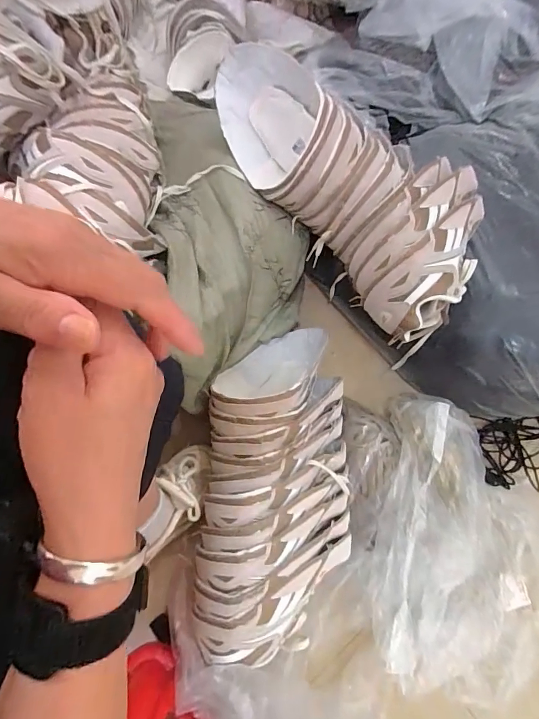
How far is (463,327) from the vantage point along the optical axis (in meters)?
0.612

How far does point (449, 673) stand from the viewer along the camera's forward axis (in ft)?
1.716

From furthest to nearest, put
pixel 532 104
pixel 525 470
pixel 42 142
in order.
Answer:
pixel 532 104
pixel 525 470
pixel 42 142

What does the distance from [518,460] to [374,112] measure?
0.717 meters

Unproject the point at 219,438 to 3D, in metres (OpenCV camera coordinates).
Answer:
(-0.073, 0.114, 0.567)

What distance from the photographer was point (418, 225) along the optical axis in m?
0.517

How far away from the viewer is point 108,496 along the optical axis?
0.588 ft

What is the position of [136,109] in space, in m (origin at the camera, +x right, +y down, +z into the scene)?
(-0.178, -0.334, 0.521)

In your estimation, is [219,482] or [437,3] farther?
[437,3]

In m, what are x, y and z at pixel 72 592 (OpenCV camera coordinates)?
(-0.086, 0.102, 0.171)

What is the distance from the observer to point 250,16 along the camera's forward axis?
3.065 ft

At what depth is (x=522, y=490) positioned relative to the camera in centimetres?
64.0

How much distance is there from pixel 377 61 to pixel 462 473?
85.2 cm

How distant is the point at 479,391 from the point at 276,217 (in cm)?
42.3

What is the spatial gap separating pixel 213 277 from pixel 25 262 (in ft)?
1.234

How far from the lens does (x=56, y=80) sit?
0.466 metres

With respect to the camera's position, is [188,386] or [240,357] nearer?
[188,386]

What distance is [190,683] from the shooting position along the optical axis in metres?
0.498

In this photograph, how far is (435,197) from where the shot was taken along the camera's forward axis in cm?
52.6

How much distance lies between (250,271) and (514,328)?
403mm

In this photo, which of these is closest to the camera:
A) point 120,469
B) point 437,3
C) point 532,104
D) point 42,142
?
point 120,469

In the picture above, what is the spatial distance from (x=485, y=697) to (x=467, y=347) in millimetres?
489

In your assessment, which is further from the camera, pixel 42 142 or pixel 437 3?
pixel 437 3
